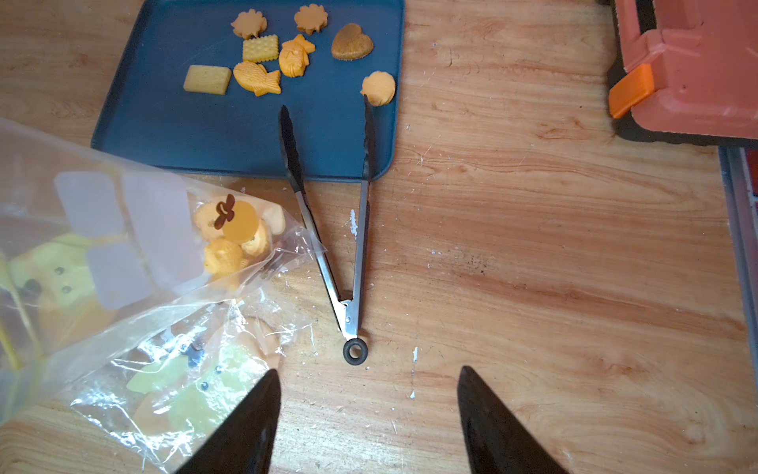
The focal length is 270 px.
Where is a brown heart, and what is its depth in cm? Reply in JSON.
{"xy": [351, 45], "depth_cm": 33.4}
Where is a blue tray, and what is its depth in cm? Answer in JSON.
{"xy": [167, 127], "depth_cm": 34.0}
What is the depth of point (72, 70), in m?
0.38
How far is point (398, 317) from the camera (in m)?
0.27
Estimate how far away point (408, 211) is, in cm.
29.5
